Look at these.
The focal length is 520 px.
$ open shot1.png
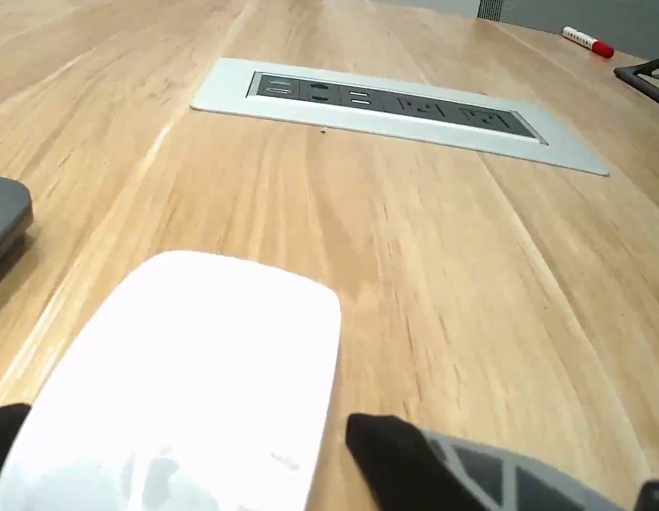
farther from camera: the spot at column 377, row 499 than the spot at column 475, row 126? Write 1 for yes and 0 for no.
0
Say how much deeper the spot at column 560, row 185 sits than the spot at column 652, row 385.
4.8in
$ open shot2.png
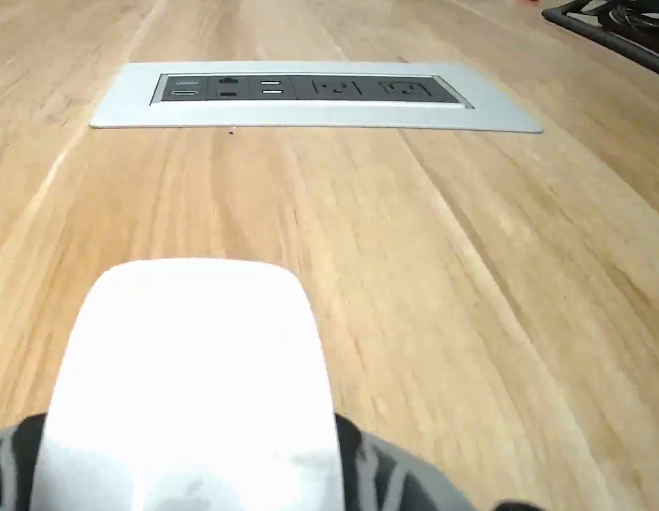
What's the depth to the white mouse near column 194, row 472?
3.6in
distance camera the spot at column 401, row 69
14.9in
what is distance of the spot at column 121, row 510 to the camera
3.3in
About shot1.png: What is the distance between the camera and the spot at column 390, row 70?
17.2in
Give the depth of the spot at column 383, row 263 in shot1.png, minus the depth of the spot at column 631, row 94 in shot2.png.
-8.1in
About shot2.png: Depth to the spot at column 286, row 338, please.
4.9in
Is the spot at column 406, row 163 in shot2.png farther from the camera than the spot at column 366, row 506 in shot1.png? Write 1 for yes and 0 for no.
1
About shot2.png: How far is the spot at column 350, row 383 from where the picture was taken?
5.3in
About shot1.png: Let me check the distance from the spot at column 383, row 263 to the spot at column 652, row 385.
3.7in
